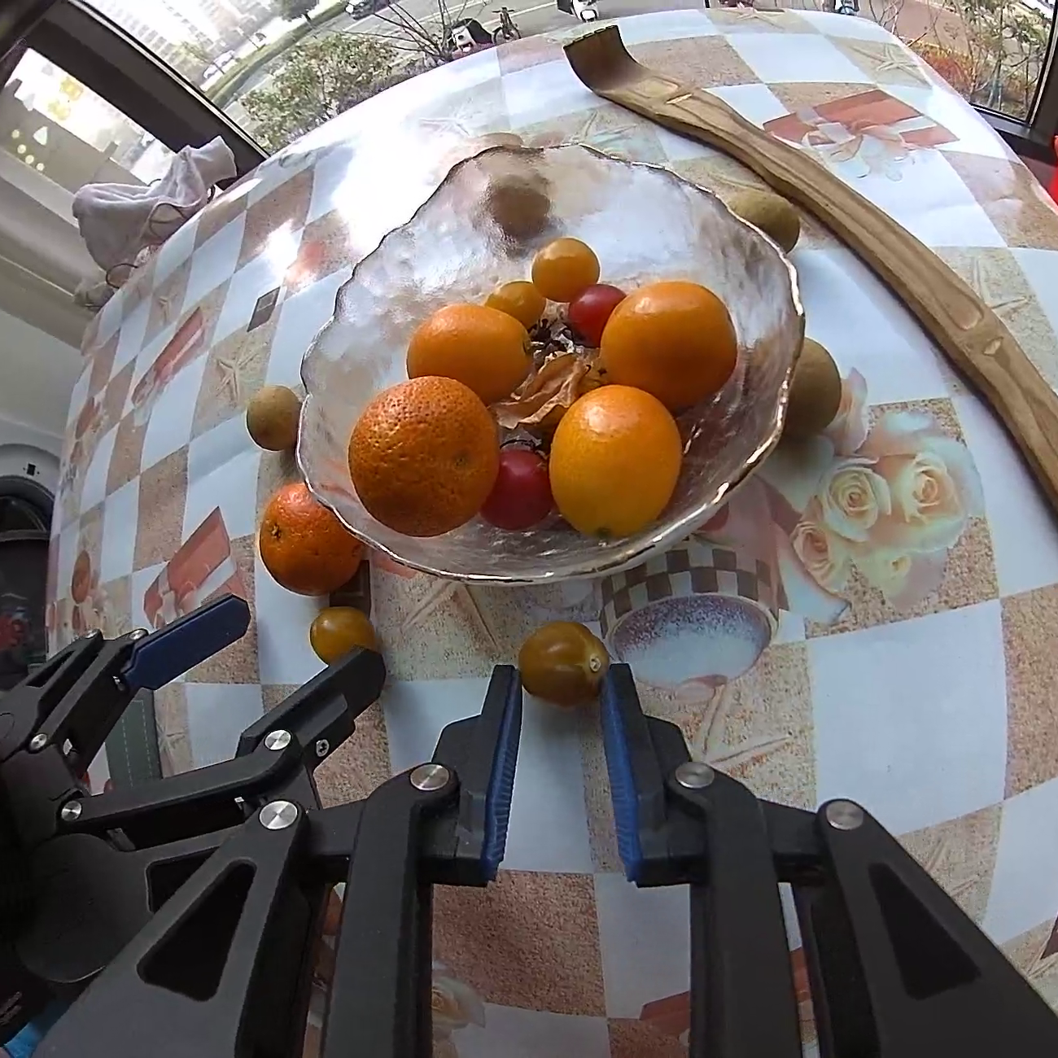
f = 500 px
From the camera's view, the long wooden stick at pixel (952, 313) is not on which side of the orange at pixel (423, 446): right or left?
left
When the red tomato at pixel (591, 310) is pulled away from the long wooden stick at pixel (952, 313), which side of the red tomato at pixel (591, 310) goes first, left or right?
left
